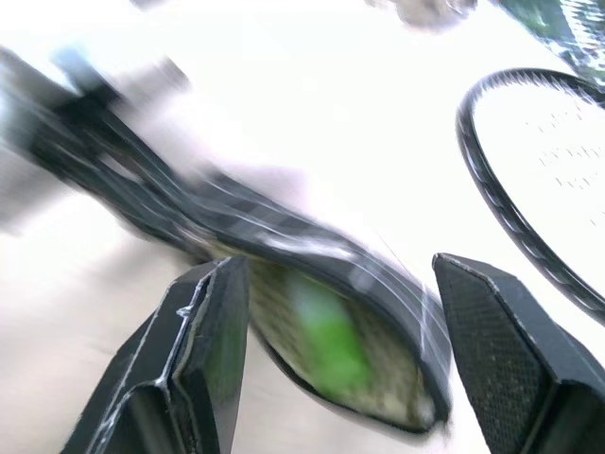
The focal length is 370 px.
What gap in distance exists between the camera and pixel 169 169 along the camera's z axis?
15.2cm

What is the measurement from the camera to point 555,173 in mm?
295

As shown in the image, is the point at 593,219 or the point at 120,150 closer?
the point at 120,150

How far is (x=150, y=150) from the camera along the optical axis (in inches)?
5.97

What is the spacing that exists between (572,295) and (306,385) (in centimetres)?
20.8

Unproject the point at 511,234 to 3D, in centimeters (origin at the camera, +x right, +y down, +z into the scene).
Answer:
(16.1, 0.5, 27.9)

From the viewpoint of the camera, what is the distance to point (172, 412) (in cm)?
5.8

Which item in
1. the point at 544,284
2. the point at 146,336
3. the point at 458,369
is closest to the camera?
the point at 146,336

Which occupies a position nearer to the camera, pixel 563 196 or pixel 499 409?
pixel 499 409

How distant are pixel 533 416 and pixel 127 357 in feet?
0.221

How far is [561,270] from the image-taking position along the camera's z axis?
0.877 feet

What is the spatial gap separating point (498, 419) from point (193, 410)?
0.056 metres

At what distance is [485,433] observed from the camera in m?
0.076

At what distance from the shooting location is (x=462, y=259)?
0.091 m

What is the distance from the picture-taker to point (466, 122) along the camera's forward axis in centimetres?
32.5

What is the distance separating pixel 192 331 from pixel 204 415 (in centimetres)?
1.4

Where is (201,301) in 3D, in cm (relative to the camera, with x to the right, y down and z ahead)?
(-1.8, 1.4, 7.1)

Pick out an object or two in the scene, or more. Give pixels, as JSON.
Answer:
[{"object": "light-green highlighter", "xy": [331, 335]}]
